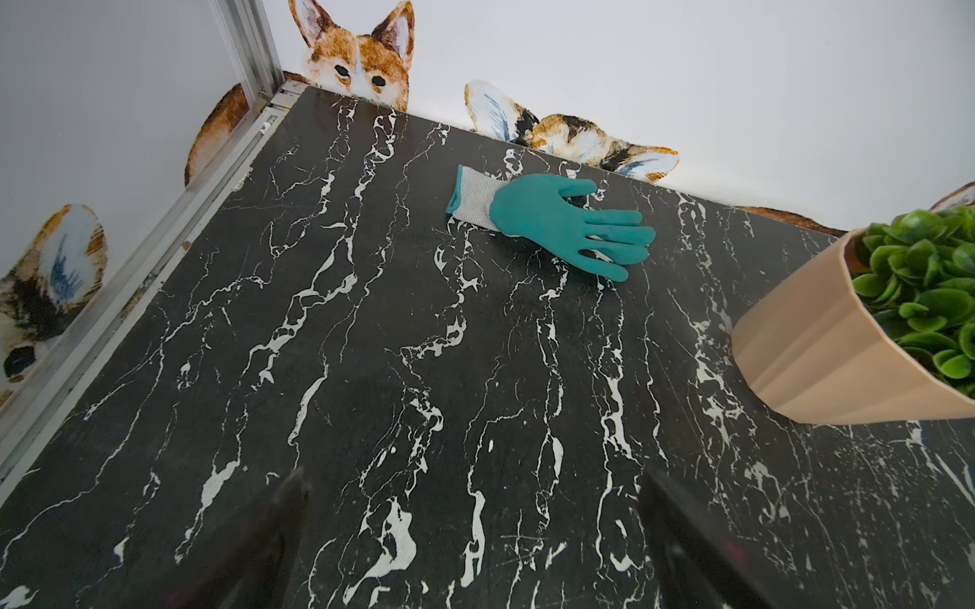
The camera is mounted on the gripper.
The distance separating the glove located at (523, 208) from the fingertips is 30.1cm.
Relative to the jaws, the side-to-side position of the pot located at (817, 358) is 25.9cm right.
